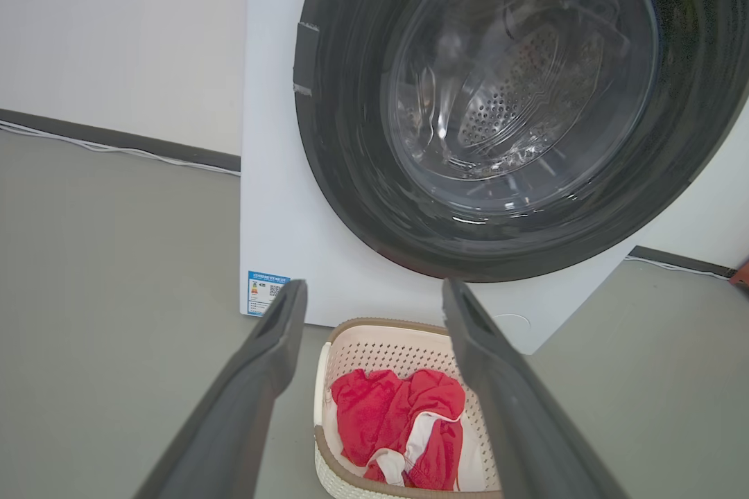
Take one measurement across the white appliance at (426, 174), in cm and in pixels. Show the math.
Physical span ~ 56.3 cm
Edge pixels: (242, 172), (693, 178)
Span in pixels = sqrt((693 - 242)**2 + (178 - 172)**2) = 451 px
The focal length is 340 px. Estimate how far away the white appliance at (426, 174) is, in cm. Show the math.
Depth = focal length * physical span / span in pixels = 340 * 56.3 / 451 = 42.4 cm
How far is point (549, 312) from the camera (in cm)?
61.0
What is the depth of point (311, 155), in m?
0.402
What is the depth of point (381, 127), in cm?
41.4
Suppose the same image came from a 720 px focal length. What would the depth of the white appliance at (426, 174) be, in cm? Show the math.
Depth = focal length * physical span / span in pixels = 720 * 56.3 / 451 = 89.9 cm
